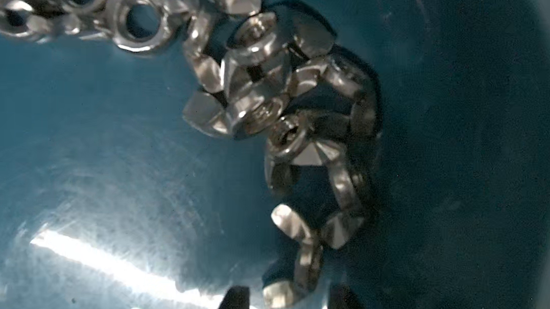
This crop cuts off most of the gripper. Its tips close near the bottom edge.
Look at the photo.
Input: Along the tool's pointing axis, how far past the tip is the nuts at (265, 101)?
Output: approx. 3.1 cm
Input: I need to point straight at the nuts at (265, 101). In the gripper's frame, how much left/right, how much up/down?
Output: 0.8 cm to the left, 4.4 cm up
